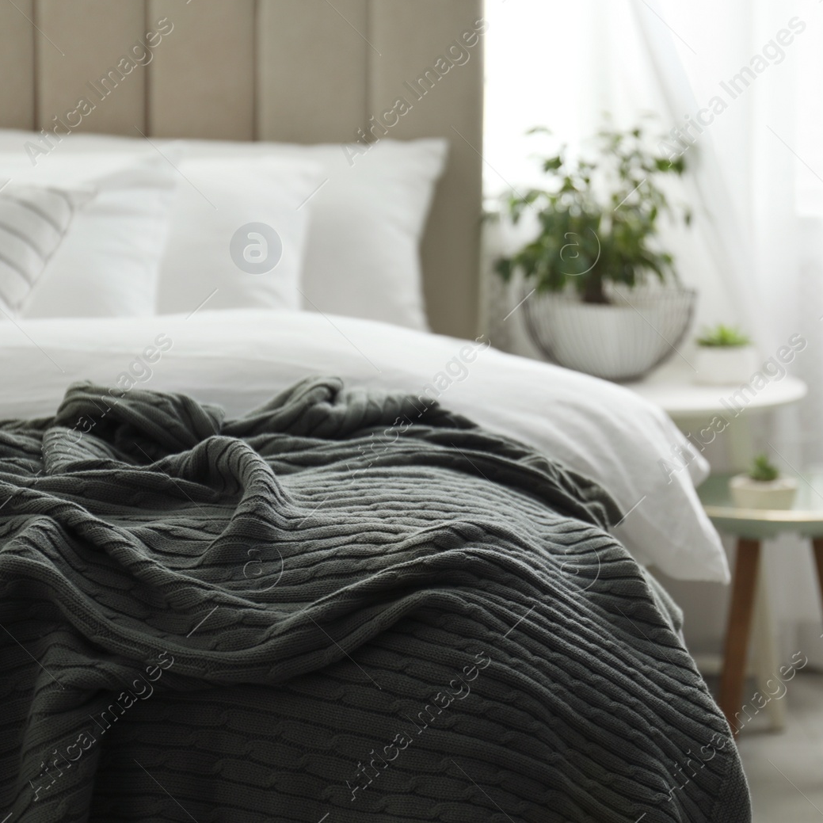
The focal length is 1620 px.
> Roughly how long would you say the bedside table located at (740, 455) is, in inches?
22.3 inches
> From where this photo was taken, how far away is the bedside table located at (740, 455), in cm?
262.1 centimetres
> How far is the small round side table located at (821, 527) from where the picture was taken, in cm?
237.9 centimetres
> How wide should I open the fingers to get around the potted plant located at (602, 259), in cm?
29.6 centimetres
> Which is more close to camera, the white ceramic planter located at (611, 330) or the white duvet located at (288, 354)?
the white duvet
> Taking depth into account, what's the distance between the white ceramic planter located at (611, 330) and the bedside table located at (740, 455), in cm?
29.1 centimetres
